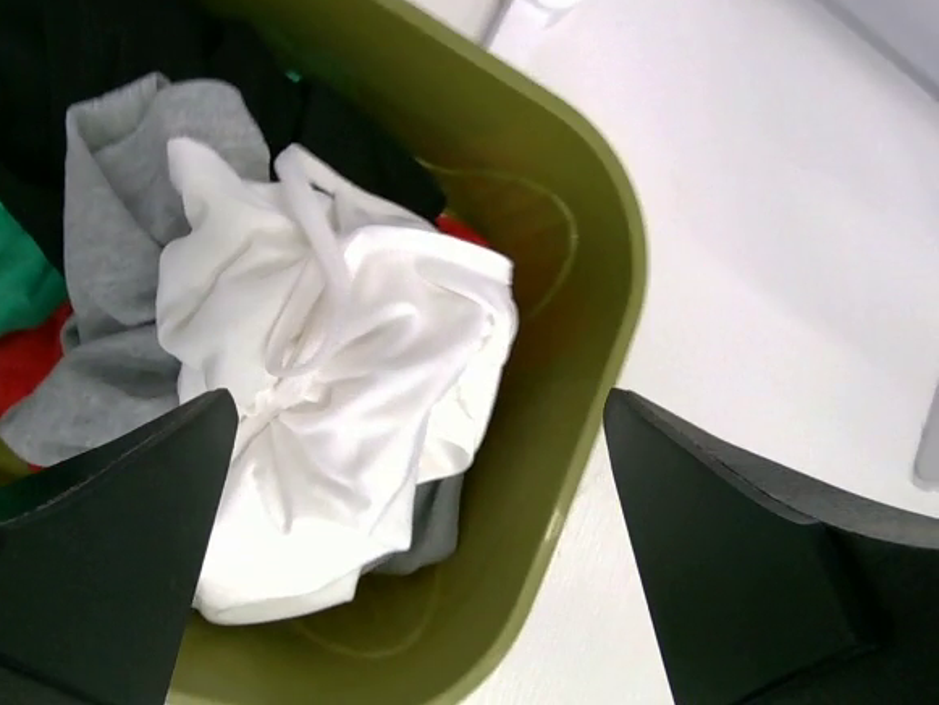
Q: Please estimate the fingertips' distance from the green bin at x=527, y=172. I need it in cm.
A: ~19.4 cm
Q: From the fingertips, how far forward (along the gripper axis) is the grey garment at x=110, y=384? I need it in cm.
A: ~4.1 cm
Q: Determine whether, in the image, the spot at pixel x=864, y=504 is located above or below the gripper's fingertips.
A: below
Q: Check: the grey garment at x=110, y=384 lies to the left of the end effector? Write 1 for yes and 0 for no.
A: 1
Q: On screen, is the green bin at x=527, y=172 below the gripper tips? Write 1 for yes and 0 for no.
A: 0
